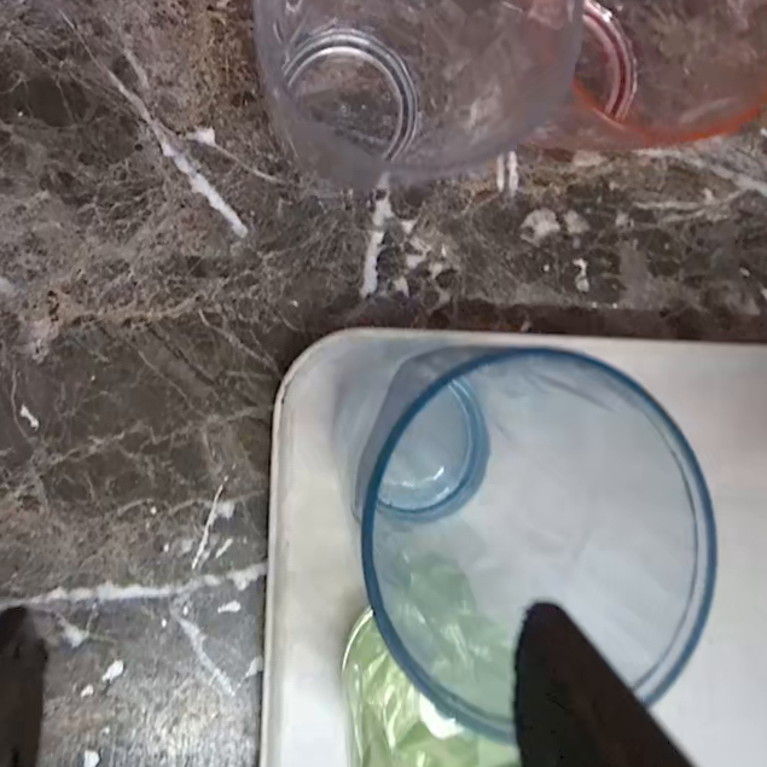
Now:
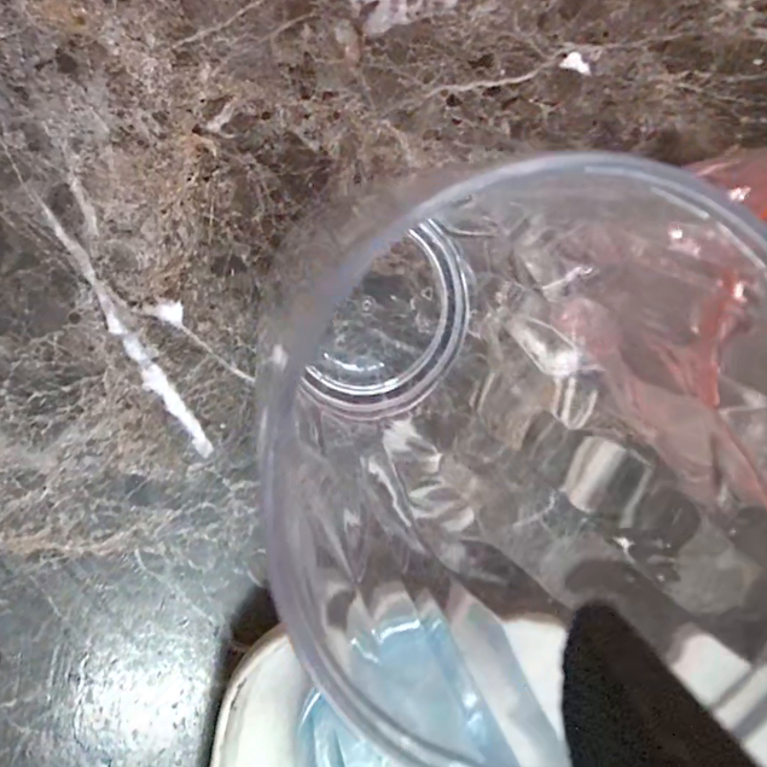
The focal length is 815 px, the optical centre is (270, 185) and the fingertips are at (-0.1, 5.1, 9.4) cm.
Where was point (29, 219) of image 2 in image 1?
[100, 82]
